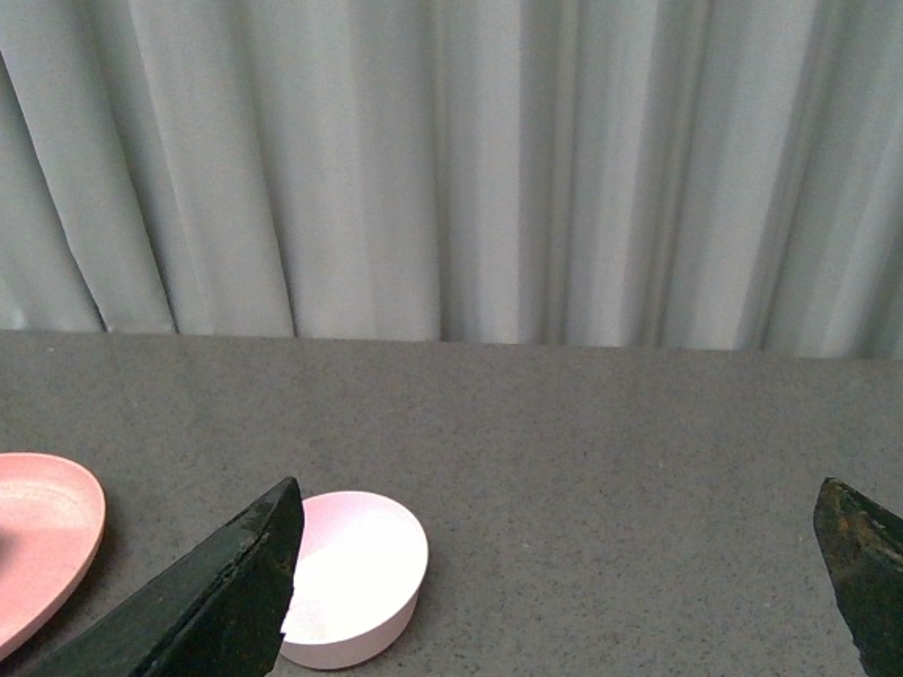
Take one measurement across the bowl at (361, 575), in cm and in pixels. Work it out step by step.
Physical span ≈ 11.7 cm
Opposite edges: (342, 667), (372, 494)
Span in pixels = √((372 − 342)² + (667 − 494)²) = 176 px
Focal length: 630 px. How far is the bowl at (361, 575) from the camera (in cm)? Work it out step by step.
Depth = focal length × physical span / span in pixels = 630 × 11.7 / 176 = 41.9 cm
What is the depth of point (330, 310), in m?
0.74
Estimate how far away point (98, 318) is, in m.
0.76
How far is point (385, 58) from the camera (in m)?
0.58
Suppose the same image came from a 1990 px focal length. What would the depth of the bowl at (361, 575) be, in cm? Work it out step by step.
Depth = focal length × physical span / span in pixels = 1990 × 11.7 / 176 = 132.3 cm
